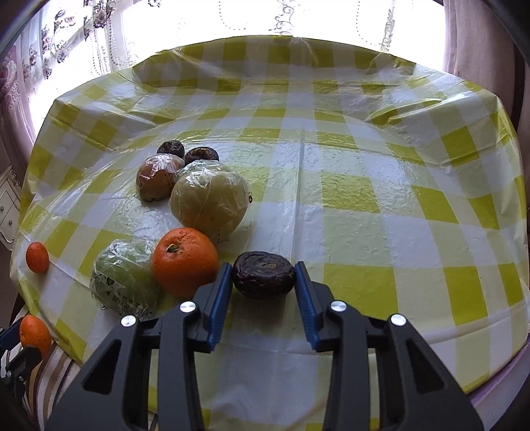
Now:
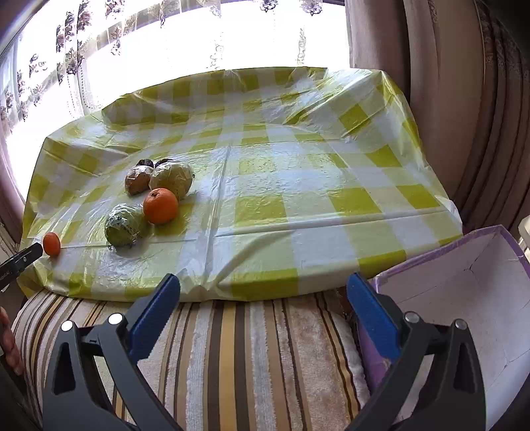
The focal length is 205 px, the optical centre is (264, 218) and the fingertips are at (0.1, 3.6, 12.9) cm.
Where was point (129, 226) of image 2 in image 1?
[127, 298]
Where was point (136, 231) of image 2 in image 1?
[140, 305]
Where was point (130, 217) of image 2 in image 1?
[128, 281]
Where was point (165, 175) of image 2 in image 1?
[198, 199]
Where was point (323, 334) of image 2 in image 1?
out of view
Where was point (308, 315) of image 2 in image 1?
out of view
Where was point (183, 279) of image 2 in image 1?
[228, 419]
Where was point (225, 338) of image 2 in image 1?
out of view
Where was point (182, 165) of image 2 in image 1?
[231, 180]
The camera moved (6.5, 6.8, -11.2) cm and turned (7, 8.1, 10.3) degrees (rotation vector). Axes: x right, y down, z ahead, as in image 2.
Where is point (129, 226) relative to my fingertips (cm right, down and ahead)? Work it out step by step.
Same point in image 1: (127, 298)
Lens distortion: too large to triangulate
Estimated depth ≈ 19.2 cm
Right of the camera ≈ -15.0 cm
Down from the camera ≈ 0.9 cm
From the fingertips = (right, down, depth) − fingertips = (-15.0, 0.9, 19.2) − (0.1, 3.6, 12.9) = (-15.1, -2.7, 6.3) cm
Is that point where the fingertips would close? no
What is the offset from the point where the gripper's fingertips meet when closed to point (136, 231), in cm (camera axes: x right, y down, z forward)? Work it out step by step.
Same point in image 1: (140, 305)
Lens distortion: too large to triangulate
Estimated depth ≈ 19.8 cm
Right of the camera ≈ -14.4 cm
Down from the camera ≈ 1.5 cm
From the fingertips = (right, down, depth) − fingertips = (-14.4, 1.5, 19.8) − (0.1, 3.6, 12.9) = (-14.5, -2.1, 6.9) cm
Is that point where the fingertips would close? no
